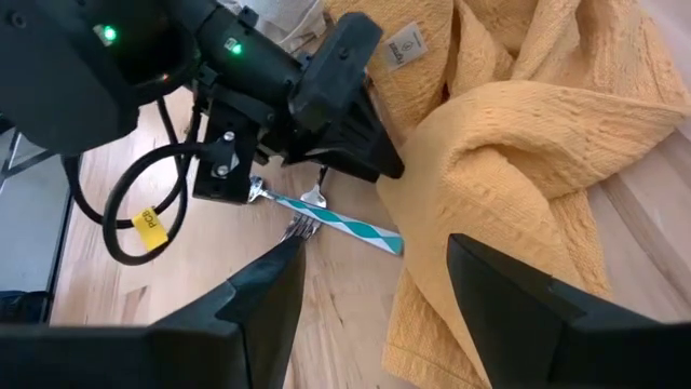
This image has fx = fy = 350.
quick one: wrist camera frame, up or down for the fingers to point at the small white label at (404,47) up
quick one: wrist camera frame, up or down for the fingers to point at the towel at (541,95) up
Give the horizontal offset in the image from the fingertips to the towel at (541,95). right by 0.101 meters
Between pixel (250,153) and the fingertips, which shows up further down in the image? the fingertips
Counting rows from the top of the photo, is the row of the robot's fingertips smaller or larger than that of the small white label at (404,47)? larger
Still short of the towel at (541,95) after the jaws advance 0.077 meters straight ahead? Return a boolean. true
